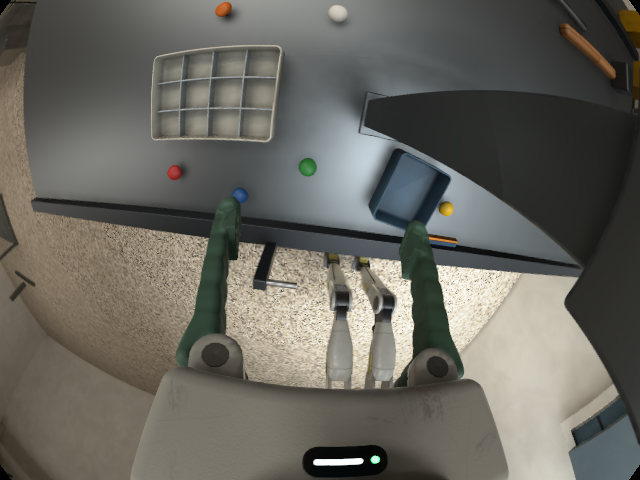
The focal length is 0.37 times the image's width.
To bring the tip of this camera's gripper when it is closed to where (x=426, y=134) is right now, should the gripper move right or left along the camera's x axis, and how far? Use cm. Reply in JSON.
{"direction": "right", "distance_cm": 6.6}

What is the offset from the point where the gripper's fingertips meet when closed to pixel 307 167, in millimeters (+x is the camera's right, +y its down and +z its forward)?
(-23, -103, 183)

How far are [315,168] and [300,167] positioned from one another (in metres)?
0.02

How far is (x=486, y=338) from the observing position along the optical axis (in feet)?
6.21

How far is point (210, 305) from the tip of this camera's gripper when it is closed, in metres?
0.11

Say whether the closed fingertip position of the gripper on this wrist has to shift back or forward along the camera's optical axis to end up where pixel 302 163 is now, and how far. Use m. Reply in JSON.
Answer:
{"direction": "forward", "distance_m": 0.183}

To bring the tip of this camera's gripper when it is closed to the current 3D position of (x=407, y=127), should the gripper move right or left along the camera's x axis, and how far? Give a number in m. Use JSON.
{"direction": "right", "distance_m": 0.066}

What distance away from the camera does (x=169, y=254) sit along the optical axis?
4.896 feet

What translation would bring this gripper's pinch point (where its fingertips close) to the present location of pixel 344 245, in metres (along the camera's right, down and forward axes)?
(0.041, 0.021, 0.245)

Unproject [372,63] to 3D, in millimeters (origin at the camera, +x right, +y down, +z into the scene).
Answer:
(80, -270, 285)

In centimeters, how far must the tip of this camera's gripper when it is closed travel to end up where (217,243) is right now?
8.3

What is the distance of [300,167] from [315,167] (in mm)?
24

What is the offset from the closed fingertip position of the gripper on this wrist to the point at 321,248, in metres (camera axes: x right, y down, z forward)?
(0.000, 0.026, 0.248)

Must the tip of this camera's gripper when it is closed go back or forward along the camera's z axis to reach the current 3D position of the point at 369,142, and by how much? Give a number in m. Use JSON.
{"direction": "forward", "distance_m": 0.177}

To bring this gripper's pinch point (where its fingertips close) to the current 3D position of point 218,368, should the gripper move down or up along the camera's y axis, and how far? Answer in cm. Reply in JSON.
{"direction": "down", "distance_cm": 5.0}

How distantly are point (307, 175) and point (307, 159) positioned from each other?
2.6cm

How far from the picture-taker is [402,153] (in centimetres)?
32.0

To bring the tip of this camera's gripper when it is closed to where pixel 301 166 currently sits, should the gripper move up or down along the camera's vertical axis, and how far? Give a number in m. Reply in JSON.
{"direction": "up", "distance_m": 0.106}

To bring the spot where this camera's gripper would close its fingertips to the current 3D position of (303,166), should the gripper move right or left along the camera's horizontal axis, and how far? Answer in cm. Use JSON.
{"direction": "left", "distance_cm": 2.9}

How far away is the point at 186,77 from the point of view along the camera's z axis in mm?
279
